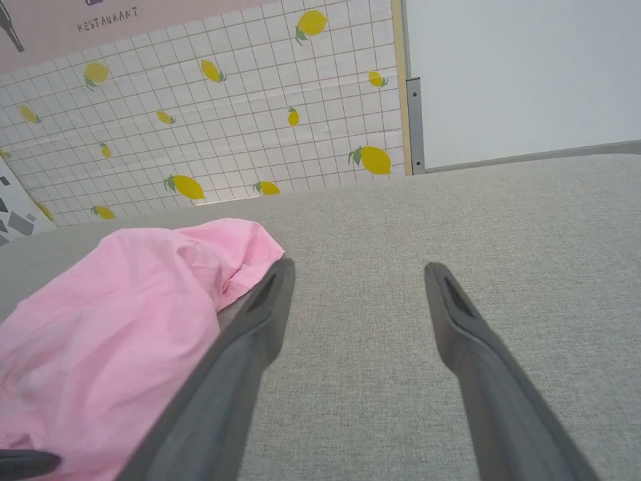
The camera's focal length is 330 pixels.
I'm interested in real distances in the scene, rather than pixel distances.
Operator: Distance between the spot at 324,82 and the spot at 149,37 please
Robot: 17.4 in
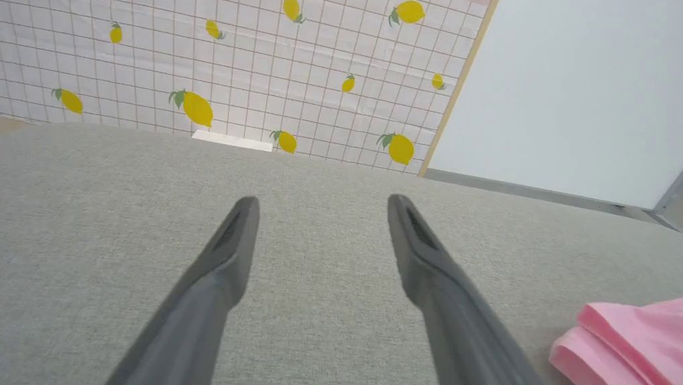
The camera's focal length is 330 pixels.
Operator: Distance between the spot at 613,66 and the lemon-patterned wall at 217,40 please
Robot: 48.6 in
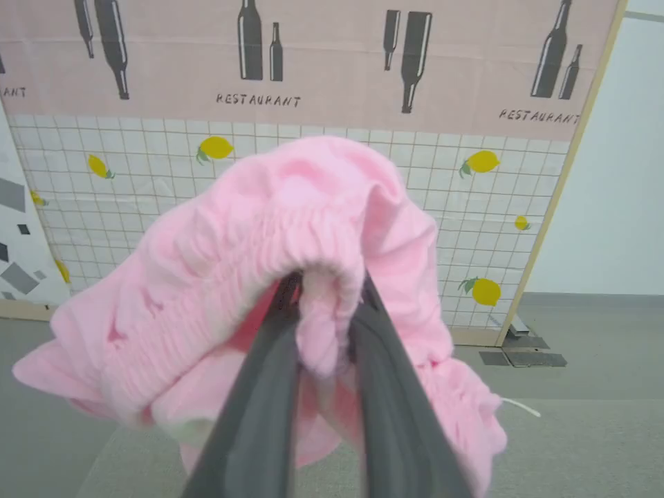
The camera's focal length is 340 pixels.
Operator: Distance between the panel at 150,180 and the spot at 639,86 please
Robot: 48.1 in
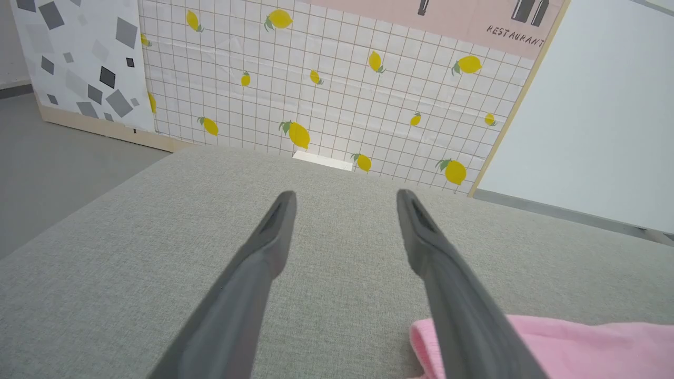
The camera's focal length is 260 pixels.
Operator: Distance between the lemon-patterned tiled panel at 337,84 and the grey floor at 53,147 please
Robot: 43.6 in
